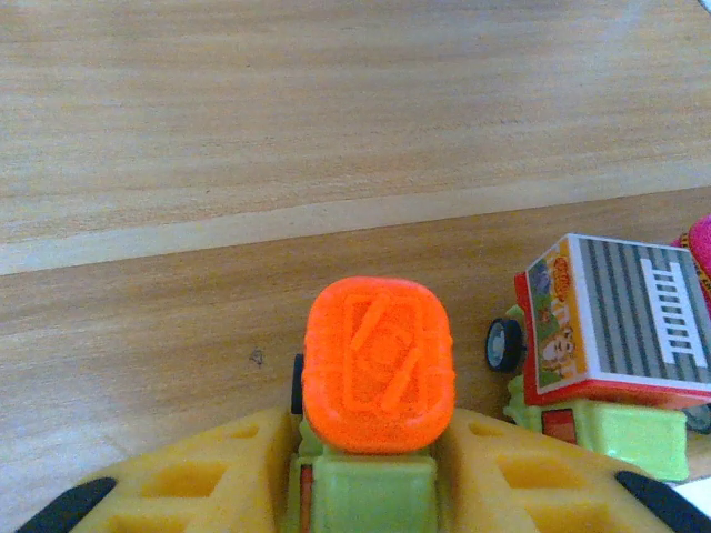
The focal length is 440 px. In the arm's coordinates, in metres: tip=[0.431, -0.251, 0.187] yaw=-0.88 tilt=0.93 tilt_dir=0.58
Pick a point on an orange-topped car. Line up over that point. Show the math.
Orange-topped car: at (378, 364)
Spot straight below the gripper: (363, 428)
Gap right in the image ~ -0.002 m
Gap up in the image ~ 0.005 m
Image right, in the arm's axes = (cos(yaw), sin(yaw)) = (cos(-0.88), sin(-0.88)) = (0.637, -0.771)
Image up, in the arm's axes = (-sin(yaw), cos(yaw)) = (0.771, 0.637)
Move = gap right * image right + gap up * image up = -0.002 * (0.637, -0.771) + 0.005 * (0.771, 0.637) = (0.003, 0.005) m
Target = tip + move = (0.431, -0.251) + (0.003, 0.005) = (0.434, -0.246) m
Distance to move = sqrt(0.003**2 + 0.005**2) = 0.006 m
Lined up before the move (within 0.02 m)? 0.006 < 0.02, so yes
